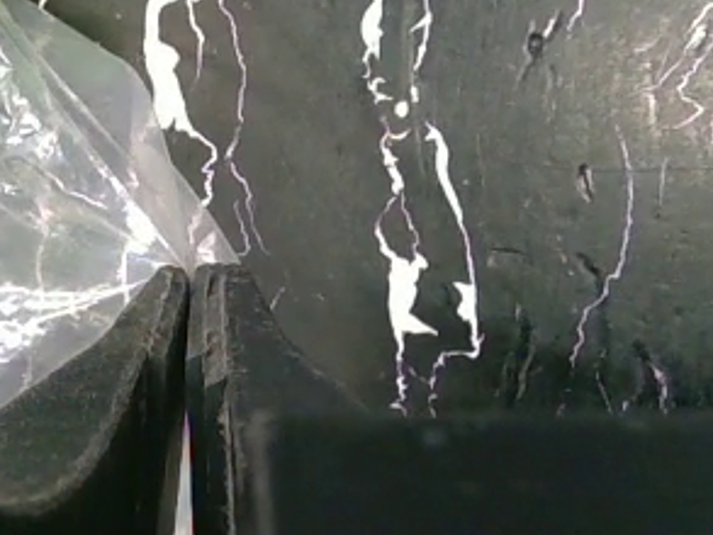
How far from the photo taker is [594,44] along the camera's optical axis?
0.170 m

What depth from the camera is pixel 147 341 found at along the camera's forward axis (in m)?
0.109

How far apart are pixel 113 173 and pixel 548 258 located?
83 mm

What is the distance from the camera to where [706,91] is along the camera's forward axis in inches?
6.41

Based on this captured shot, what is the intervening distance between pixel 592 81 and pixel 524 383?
0.055 meters

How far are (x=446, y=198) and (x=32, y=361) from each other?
0.087m

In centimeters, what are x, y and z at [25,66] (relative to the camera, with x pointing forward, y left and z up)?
(18.5, 6.7, 4.0)

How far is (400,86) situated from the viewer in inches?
7.32

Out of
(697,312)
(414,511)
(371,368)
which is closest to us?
(414,511)

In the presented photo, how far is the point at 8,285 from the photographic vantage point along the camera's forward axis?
18.5cm

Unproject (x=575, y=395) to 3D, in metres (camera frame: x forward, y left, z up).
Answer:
(0.176, -0.038, -0.022)

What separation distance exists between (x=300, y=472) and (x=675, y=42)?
5.82 inches

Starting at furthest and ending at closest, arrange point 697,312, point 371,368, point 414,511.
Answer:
point 371,368, point 697,312, point 414,511

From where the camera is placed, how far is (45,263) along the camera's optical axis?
18.4 centimetres

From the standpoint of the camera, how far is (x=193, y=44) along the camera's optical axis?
0.675 ft

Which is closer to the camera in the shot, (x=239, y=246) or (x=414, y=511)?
(x=414, y=511)

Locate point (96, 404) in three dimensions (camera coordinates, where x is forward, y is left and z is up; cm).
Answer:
(8.9, 2.4, -1.3)

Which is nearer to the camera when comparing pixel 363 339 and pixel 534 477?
pixel 534 477

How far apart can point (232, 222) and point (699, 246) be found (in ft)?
0.301

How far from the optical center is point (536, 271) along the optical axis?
17.7 cm

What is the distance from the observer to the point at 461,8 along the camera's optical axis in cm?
17.9

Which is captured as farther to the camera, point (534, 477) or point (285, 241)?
point (285, 241)

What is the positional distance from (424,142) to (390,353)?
0.042m
